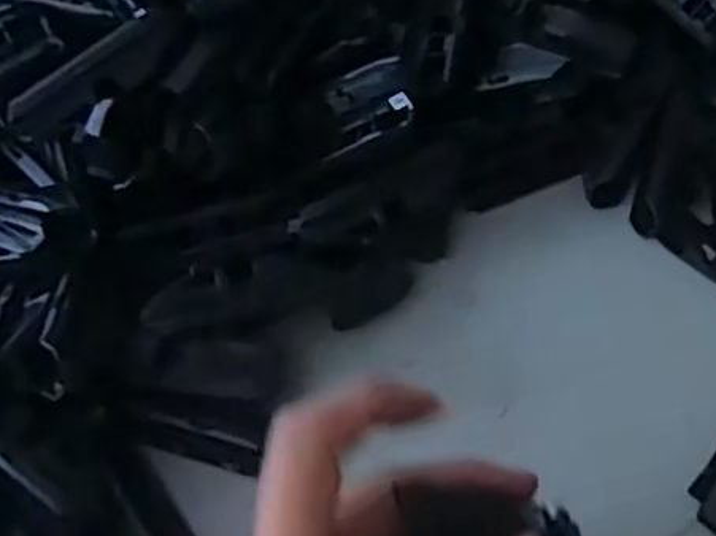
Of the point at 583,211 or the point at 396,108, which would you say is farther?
the point at 583,211

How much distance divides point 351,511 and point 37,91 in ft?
0.68

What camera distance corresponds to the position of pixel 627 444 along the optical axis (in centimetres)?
31.7

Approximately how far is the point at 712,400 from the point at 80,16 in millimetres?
283

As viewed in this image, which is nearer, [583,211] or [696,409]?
[696,409]

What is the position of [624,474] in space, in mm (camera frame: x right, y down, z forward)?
(94, 74, 313)

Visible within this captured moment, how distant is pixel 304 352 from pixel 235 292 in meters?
0.03

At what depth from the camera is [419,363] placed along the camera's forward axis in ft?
1.12

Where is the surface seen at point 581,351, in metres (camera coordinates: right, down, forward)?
(0.084, 0.032, 0.334)

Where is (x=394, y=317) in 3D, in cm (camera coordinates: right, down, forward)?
(1.5, 1.9, 35.5)

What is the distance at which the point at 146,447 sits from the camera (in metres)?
0.35

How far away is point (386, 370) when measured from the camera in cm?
34.3

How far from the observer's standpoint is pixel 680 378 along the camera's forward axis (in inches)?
12.61

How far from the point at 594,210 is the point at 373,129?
99 mm

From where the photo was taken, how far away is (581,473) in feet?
1.04

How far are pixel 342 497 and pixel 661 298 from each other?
161 millimetres

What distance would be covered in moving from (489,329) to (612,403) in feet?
0.18

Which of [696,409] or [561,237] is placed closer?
[696,409]

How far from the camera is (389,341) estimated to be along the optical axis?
1.145 ft

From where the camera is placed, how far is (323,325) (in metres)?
0.35

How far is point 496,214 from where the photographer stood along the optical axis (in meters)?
0.37
